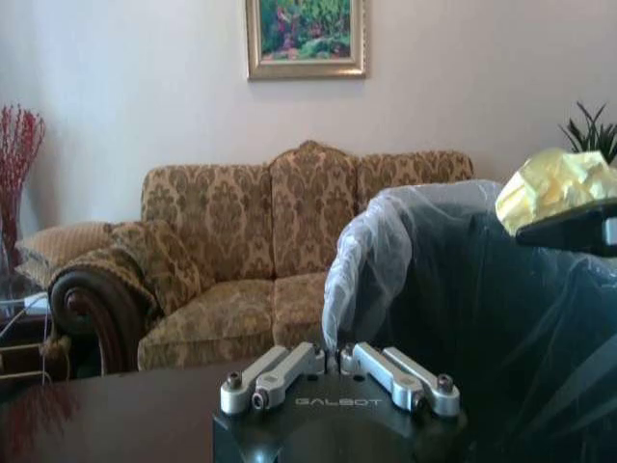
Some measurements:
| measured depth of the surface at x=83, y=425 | 696 millimetres |
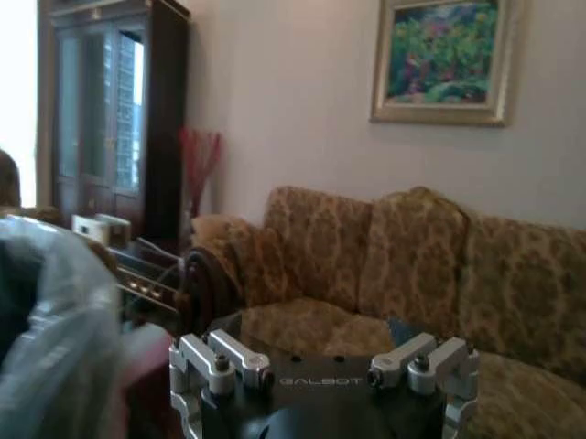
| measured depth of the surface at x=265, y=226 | 2129 millimetres |
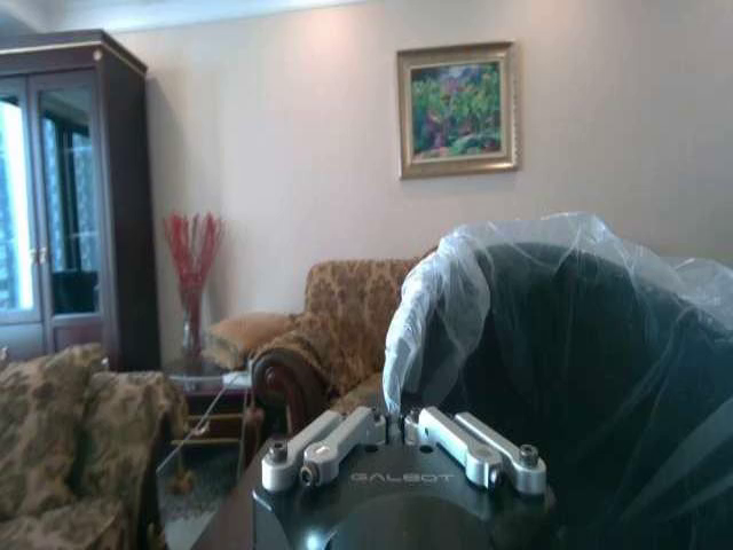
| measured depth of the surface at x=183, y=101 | 2717 millimetres |
